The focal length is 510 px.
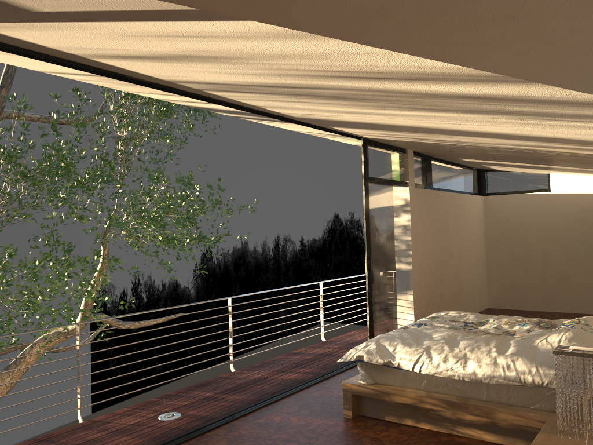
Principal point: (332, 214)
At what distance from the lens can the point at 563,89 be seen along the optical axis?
2504 mm

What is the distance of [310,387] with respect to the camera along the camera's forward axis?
475 centimetres

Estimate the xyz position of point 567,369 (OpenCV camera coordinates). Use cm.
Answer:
(109, 72, 237)

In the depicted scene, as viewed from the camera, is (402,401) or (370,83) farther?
(402,401)

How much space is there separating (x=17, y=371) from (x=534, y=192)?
10.1 metres

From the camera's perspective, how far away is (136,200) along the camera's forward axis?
708 cm

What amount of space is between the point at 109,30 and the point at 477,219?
24.4ft

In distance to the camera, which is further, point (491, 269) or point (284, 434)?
point (491, 269)

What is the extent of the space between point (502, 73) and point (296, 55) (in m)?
0.95

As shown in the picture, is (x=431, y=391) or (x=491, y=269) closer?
(x=431, y=391)

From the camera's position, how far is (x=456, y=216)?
7963 millimetres

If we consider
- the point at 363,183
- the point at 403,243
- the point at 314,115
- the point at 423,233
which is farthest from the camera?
the point at 423,233

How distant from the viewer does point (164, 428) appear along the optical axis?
12.5 ft

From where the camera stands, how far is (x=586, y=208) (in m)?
8.14

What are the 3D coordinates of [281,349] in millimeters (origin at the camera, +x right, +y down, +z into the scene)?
(-3679, 9663, 36696)

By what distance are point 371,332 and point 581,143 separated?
114 inches

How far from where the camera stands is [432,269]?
7.12 m

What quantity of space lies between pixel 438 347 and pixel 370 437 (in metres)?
0.78

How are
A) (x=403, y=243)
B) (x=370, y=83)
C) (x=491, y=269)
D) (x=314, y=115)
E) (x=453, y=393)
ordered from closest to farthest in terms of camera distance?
1. (x=370, y=83)
2. (x=453, y=393)
3. (x=314, y=115)
4. (x=403, y=243)
5. (x=491, y=269)

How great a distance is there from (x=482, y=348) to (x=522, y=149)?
2.59 m

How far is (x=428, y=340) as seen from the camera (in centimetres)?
386

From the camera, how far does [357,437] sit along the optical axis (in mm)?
3568

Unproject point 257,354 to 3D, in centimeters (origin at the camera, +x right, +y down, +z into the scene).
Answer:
(-525, 979, 3579)
